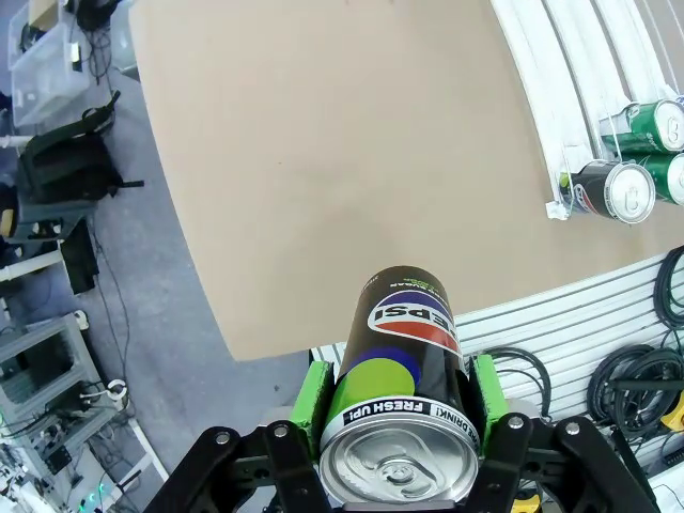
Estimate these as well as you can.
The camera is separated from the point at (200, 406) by 6 ft.
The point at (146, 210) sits 5 ft from the camera.
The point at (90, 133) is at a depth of 4 ft.
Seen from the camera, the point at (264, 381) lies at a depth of 5 ft.
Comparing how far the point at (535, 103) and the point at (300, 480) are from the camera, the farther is the point at (535, 103).
